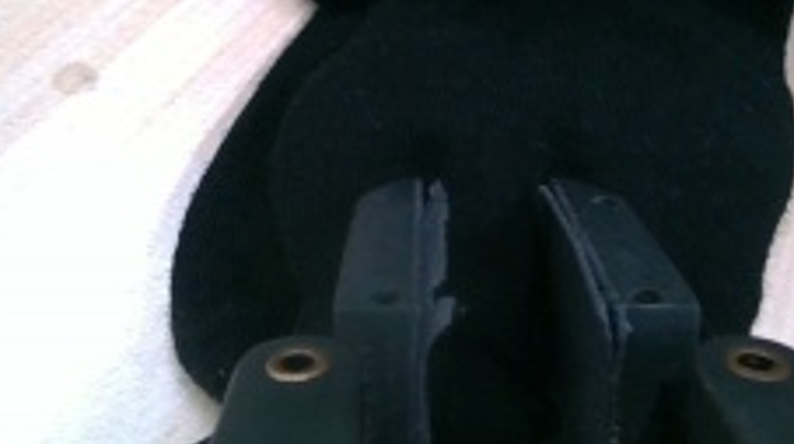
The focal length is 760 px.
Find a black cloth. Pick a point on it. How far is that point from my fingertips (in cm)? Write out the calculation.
Where the fingertips would meet: at (479, 245), depth ~ 11.4 cm
Black cloth: at (568, 54), depth ~ 12.5 cm
Forward = object depth - fingertip depth = 12.5 - 11.4 = 1.1 cm
Right of the fingertips ~ 1.6 cm
Down from the fingertips ~ -3.1 cm
Distance = sqrt(forward**2 + right**2 + down**2) = sqrt(1.1**2 + 1.6**2 + (-3.1)**2) = 3.7 cm
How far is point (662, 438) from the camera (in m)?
0.070
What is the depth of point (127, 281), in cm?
10.4
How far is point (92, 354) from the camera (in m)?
0.098
